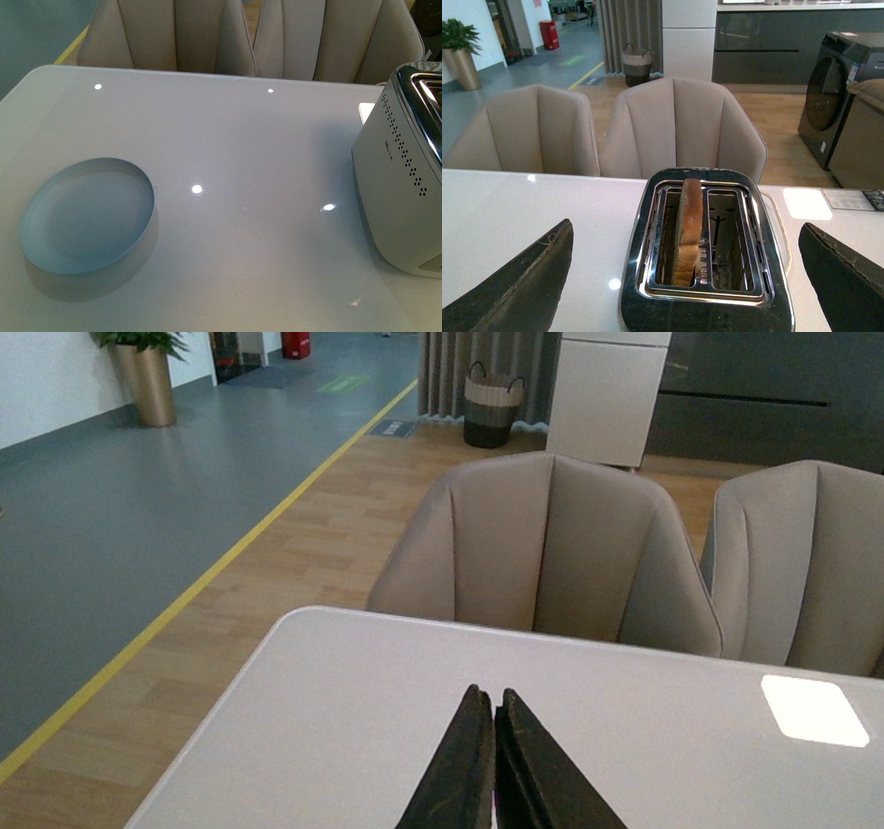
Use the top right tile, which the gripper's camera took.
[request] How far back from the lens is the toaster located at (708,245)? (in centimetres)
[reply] Looking through the camera, the toaster located at (708,245) is about 28.5 cm away.
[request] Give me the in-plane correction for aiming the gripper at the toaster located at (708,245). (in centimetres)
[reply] You point straight at the toaster located at (708,245) after moving 3.9 cm right and 14.1 cm down.
